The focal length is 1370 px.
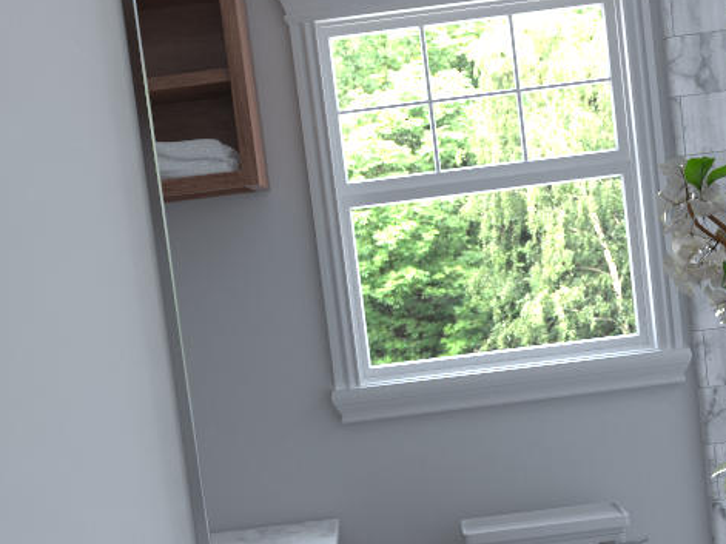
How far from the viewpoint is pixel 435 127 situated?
1.55m

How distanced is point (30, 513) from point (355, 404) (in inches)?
16.0

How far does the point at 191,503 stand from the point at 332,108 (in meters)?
0.48

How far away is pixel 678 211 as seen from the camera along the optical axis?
5.09ft

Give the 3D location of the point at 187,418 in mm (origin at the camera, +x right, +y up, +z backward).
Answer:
(-201, -167, -1556)

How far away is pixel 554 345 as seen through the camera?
61.2 inches

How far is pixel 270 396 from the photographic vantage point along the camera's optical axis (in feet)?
5.11

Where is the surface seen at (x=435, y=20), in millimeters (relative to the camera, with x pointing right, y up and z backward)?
(81, 277, -1549)

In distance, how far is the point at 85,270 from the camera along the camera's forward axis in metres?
1.58

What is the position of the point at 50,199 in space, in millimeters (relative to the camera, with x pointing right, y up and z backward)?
(-358, 82, -1583)

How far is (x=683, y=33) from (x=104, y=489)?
33.1 inches

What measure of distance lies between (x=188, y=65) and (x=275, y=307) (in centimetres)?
29

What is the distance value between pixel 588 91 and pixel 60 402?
70 cm

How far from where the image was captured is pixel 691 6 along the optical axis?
1.55m

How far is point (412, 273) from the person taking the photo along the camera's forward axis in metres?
1.55

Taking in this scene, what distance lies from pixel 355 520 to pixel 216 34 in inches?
22.4

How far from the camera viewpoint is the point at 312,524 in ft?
5.12

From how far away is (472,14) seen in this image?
155cm
